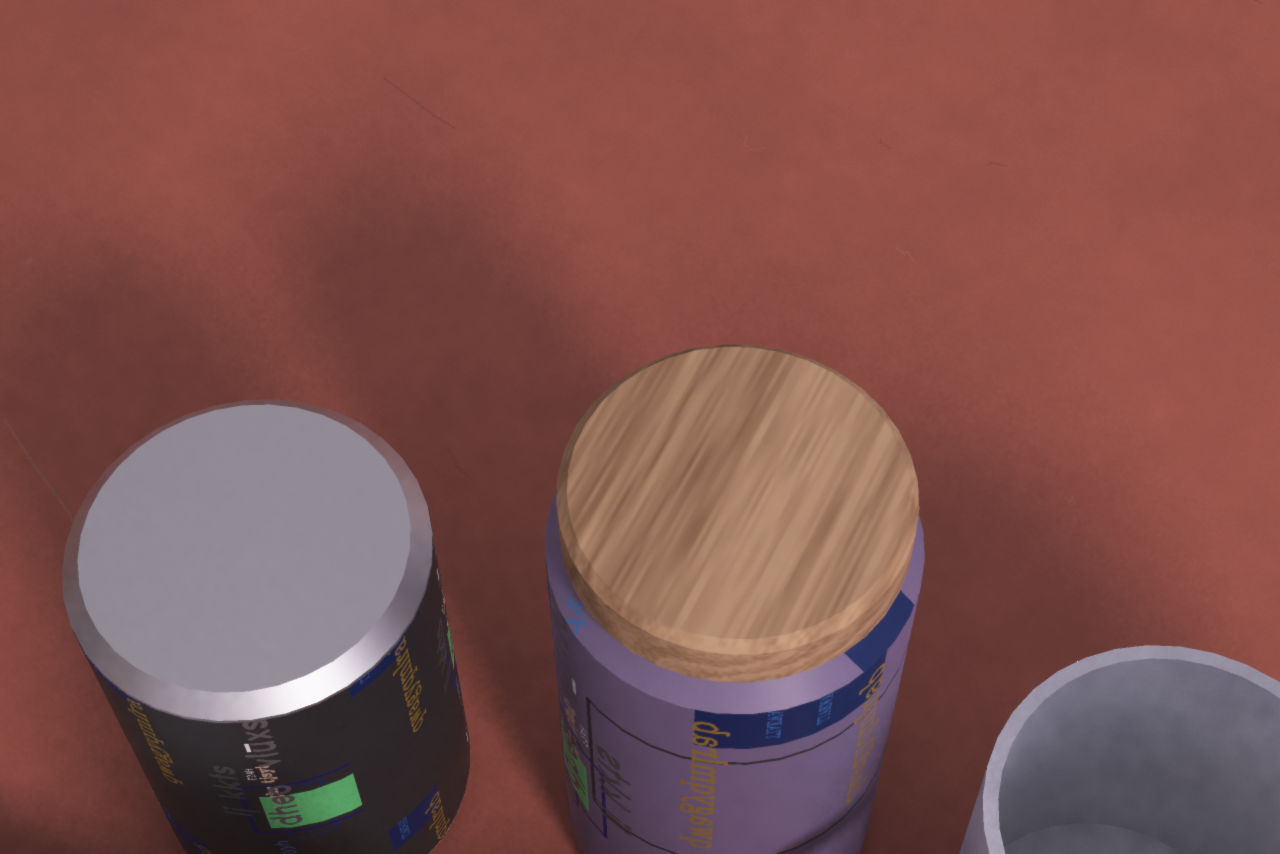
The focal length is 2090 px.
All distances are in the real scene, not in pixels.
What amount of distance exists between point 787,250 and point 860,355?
0.041 metres

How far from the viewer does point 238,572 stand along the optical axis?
413mm

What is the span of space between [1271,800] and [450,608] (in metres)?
0.205

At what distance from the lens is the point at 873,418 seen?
39.0cm

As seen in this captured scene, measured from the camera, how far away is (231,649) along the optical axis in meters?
0.404

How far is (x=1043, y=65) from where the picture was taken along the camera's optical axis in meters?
0.632

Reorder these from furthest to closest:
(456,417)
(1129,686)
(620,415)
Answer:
(456,417) > (1129,686) > (620,415)

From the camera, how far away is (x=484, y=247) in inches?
23.46

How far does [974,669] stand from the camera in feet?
1.713

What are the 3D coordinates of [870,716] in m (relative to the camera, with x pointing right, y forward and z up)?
(0.045, 0.408, -0.056)

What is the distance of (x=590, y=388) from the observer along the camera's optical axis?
569 mm

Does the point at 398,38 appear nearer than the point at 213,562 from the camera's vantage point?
No

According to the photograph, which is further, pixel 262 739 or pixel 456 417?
pixel 456 417

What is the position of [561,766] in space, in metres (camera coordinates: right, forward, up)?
(-0.019, 0.509, -0.082)

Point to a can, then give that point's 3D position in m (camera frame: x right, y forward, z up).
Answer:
(274, 633), at (-0.071, 0.405, -0.040)

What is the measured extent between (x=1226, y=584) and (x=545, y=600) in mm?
174

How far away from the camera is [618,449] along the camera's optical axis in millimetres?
387

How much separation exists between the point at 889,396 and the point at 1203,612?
10.0 centimetres
